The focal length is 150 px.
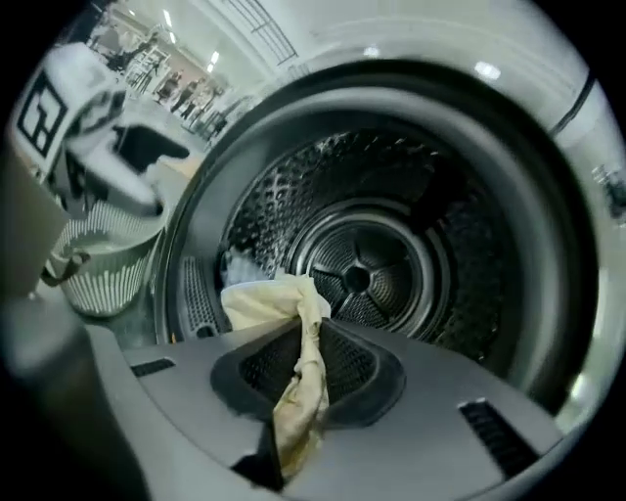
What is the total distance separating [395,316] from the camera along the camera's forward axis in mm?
423

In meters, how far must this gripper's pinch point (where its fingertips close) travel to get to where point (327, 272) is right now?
0.47

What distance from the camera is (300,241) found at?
1.942ft

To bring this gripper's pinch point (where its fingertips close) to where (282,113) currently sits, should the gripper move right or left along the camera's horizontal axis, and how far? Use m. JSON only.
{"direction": "left", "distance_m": 0.027}

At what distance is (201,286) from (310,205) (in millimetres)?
405

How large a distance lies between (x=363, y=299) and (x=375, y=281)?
0.08 meters

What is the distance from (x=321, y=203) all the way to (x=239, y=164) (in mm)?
355

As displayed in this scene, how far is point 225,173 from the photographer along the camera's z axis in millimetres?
185

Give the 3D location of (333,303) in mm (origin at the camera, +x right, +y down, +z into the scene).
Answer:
(79, 215, 530)

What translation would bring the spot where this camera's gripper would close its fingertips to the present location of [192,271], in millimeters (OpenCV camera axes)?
(-195, -11, 101)

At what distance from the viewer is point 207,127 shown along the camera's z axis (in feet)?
8.65

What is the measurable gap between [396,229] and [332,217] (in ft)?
0.79

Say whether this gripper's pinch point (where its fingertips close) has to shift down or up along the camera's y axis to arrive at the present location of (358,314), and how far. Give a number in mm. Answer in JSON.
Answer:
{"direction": "down", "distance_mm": 187}

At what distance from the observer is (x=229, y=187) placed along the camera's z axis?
0.21m

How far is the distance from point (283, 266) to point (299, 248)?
10.1cm

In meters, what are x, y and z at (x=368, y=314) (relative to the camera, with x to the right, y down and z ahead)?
(0.194, 0.235, 0.466)

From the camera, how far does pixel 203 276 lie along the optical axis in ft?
0.71

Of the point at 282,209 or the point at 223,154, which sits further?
the point at 282,209

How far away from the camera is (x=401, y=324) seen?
403 mm

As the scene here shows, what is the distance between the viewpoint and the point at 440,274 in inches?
14.01

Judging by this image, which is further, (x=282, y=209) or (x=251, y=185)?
(x=282, y=209)

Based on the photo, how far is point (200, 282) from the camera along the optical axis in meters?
0.21

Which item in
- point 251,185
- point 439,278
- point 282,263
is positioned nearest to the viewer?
point 251,185

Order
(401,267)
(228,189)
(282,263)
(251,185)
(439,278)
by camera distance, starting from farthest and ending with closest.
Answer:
(282,263) → (401,267) → (439,278) → (251,185) → (228,189)

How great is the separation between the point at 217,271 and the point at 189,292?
79 millimetres

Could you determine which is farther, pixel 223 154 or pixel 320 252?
pixel 320 252

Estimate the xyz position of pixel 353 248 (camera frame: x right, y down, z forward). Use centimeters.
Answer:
(15.6, 0.6, 54.2)
